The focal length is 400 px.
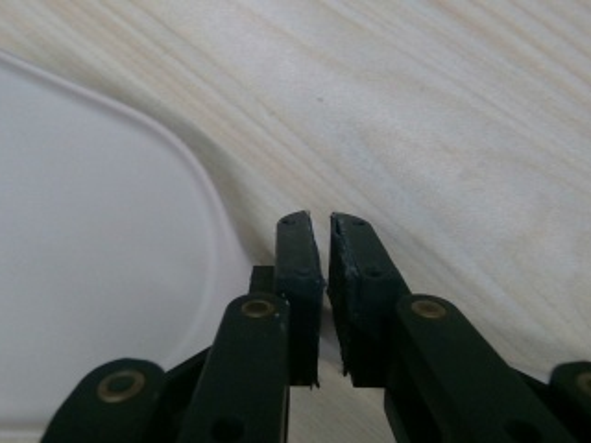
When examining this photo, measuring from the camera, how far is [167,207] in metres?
0.104

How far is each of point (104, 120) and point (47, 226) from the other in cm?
3.2

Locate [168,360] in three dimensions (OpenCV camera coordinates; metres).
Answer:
(-0.031, 0.034, 0.097)

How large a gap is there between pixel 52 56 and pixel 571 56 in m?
0.168

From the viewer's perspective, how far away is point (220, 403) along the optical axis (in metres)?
0.054

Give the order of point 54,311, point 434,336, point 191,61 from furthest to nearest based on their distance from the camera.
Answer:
point 191,61, point 54,311, point 434,336

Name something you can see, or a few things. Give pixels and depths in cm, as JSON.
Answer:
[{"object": "white blade", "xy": [34, 257], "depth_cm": 10.4}]

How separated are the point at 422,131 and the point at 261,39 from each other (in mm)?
60

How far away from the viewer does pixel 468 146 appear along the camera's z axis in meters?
0.126

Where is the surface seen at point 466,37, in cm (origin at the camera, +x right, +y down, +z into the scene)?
(5.5, -6.0, 13.1)

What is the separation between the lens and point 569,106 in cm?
12.7

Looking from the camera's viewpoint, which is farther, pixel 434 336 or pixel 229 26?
pixel 229 26

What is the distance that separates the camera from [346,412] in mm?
116

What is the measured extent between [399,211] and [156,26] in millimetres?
101

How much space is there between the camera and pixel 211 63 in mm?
130

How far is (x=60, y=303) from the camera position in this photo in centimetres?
10.2

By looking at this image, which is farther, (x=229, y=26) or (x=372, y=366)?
(x=229, y=26)

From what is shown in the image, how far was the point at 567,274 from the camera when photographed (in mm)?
121
